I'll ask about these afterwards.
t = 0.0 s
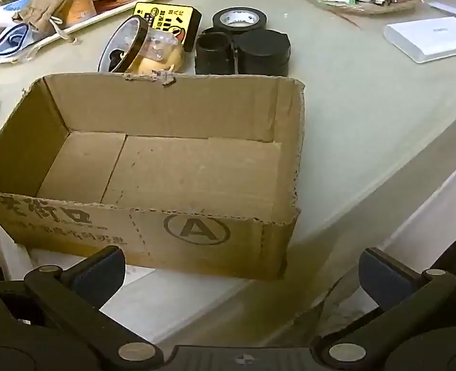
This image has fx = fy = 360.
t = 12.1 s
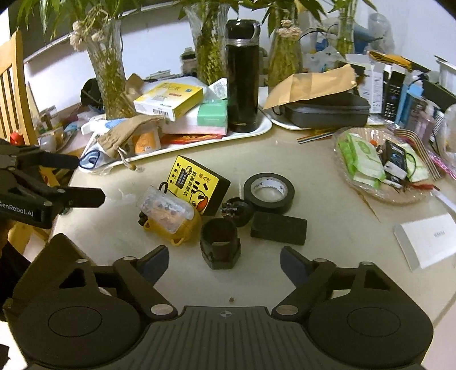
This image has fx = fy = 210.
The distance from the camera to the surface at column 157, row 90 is 40.1 centimeters.
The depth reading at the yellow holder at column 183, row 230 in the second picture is 23.8 centimeters.
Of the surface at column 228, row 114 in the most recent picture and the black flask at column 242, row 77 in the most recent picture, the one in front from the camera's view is the black flask at column 242, row 77 in the most recent picture.
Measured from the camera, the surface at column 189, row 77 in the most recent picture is 46.5 centimeters away.
